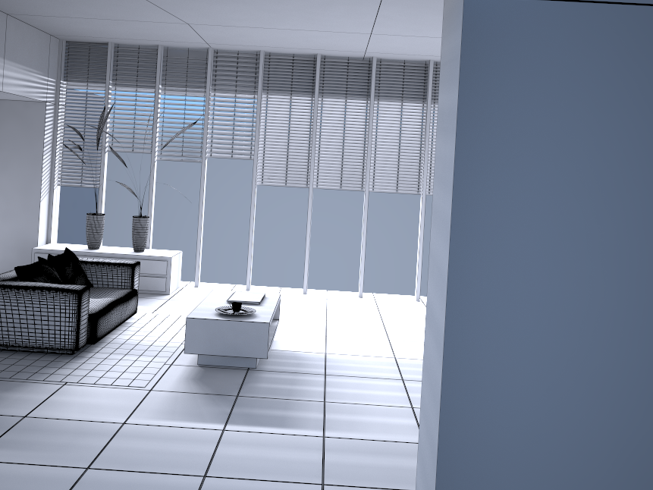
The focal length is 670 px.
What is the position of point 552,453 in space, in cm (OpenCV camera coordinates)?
(76, 70, 237)

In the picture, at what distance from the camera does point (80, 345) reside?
5.34 m

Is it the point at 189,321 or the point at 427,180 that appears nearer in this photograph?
the point at 189,321

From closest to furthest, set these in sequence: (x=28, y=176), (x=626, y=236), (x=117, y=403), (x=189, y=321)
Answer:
(x=626, y=236)
(x=117, y=403)
(x=189, y=321)
(x=28, y=176)

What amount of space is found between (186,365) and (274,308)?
0.87 m

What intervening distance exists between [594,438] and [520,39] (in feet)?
4.50

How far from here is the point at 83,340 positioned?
17.7ft

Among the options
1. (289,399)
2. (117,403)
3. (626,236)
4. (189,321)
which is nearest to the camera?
(626,236)

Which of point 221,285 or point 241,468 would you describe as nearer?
point 241,468

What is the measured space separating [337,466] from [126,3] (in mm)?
4595

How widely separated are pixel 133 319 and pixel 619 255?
5.32m

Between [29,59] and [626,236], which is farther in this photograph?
[29,59]

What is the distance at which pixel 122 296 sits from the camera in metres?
6.30

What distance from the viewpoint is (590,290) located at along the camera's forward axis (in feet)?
7.57

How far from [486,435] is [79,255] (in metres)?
6.59

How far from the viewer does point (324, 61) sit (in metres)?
8.40

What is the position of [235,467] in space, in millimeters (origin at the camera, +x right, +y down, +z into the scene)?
(-482, 1164, 3689)

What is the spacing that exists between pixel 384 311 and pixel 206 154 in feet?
9.73

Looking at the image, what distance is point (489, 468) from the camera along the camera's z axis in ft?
7.80

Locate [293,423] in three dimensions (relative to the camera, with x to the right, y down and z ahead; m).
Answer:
(-0.21, 1.11, 4.34)

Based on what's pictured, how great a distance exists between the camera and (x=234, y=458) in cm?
380

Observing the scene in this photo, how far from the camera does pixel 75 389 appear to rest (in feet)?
15.4

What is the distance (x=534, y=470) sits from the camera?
7.80 ft
